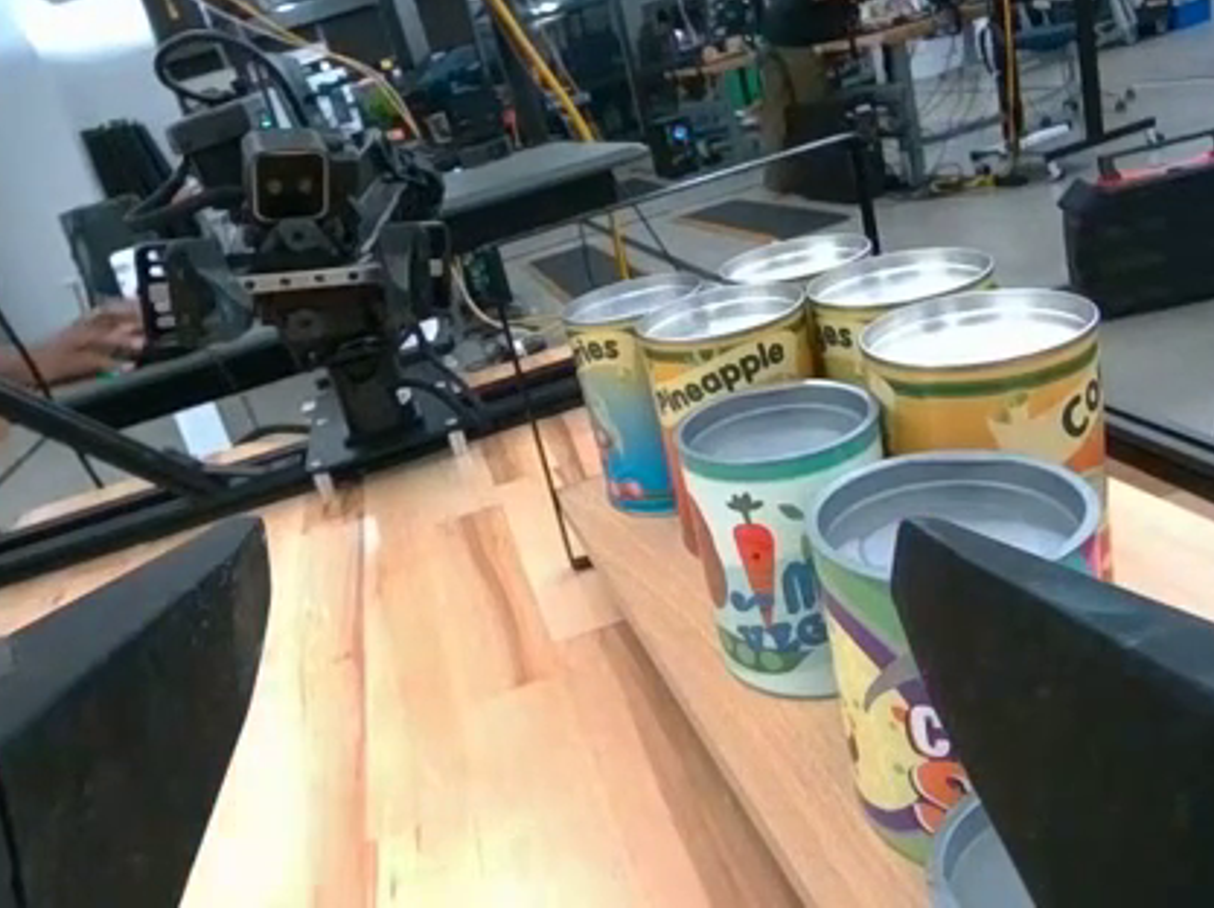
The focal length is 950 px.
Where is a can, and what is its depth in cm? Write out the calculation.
Location: (778, 437)
Edge pixels: (778, 385), (778, 694)
Size in pixels = 694 − 385 = 309 px
True size ≈ 10.1 cm
Depth = focal length × true size / size in pixels = 950 × 10.1 / 309 = 31.1 cm
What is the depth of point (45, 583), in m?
0.696
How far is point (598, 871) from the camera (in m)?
0.321
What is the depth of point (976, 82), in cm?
448.1
